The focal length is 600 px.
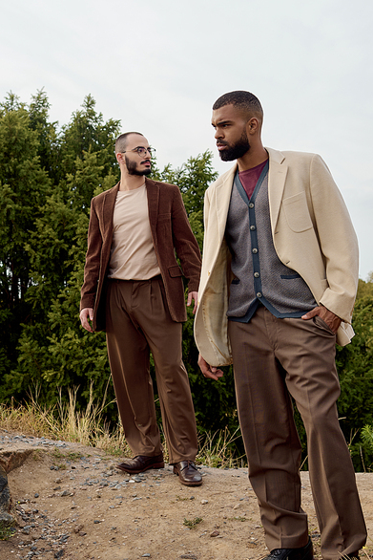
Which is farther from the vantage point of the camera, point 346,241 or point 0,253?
point 0,253

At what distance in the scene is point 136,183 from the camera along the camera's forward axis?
475 cm

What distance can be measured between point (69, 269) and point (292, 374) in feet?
26.4

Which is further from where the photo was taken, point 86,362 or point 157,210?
point 86,362

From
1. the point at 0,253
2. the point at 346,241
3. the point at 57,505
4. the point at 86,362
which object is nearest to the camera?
the point at 346,241

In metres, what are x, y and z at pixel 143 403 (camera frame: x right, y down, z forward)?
(-0.34, 0.97, 4.76)

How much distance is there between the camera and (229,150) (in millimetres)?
2998

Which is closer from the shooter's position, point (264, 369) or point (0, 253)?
point (264, 369)

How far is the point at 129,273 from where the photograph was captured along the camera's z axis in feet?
15.0

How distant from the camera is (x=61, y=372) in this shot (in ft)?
30.3

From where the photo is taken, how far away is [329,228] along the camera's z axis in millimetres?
2851

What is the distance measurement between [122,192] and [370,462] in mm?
7365

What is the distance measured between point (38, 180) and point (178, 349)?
7.42 m

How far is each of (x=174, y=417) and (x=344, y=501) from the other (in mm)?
2074

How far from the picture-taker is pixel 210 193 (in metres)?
3.24

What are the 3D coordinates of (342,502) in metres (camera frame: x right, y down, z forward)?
(0.70, 0.98, 2.69)

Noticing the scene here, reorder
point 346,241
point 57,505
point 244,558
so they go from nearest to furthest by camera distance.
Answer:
point 346,241
point 244,558
point 57,505

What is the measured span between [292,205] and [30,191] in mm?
8790

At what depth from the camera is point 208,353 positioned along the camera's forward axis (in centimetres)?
322

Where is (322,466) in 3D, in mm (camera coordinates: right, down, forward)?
(607, 829, 2688)

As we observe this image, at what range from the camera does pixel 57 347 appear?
362 inches

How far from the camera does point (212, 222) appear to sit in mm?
3188

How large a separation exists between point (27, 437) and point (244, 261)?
387 centimetres
